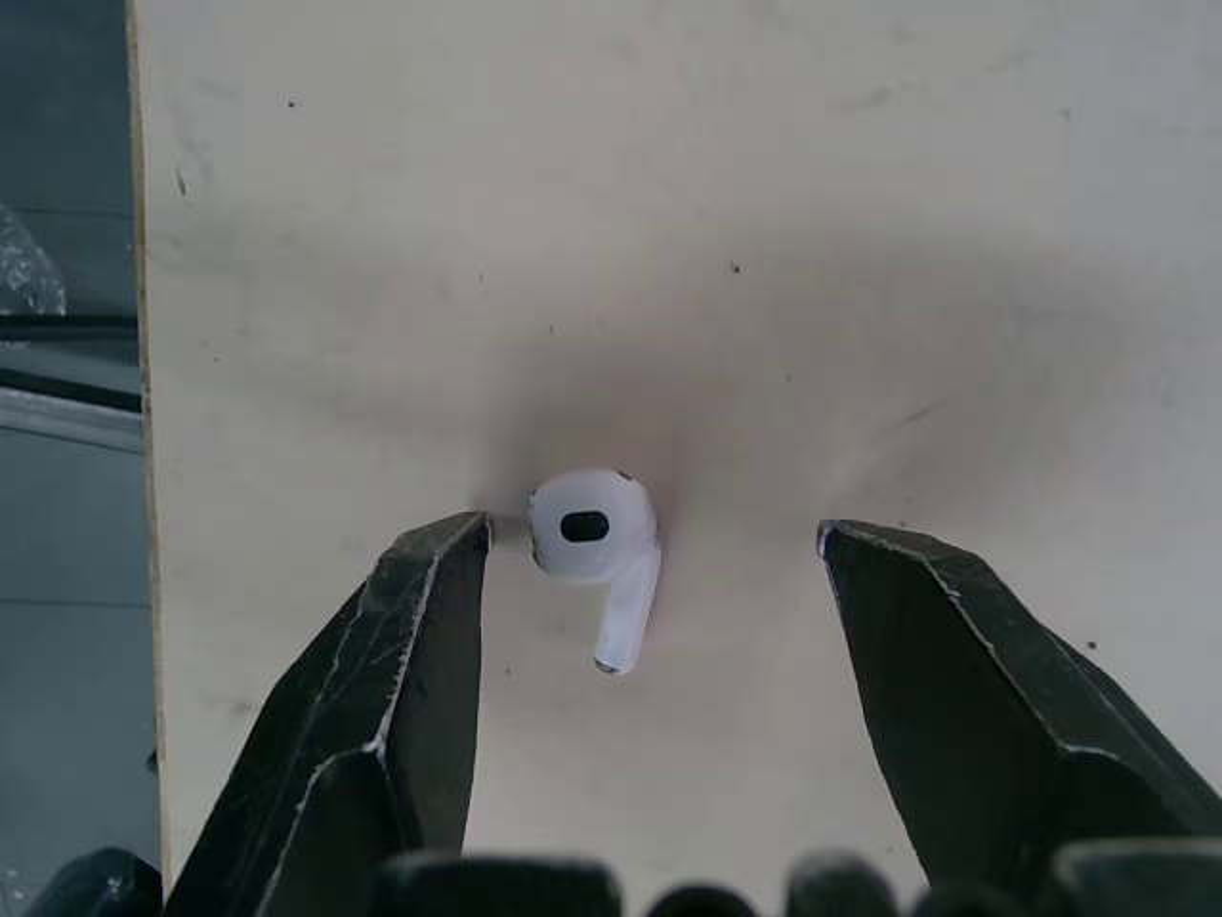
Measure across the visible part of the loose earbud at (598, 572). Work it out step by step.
Physical size ≈ 1.5 cm
Edges: (556, 578), (660, 564)
Apparent size = √((660 - 556)² + (578 - 564)²) = 105 px
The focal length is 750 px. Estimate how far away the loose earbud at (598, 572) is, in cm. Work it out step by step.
Distance = focal length × physical size / apparent size = 750 × 1.5 / 105 = 10.7 cm
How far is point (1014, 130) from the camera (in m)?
0.088
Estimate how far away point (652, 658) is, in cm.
11.2
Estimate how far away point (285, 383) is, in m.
0.102
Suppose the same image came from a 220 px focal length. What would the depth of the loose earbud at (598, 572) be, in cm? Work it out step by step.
Distance = focal length × physical size / apparent size = 220 × 1.5 / 105 = 3.1 cm
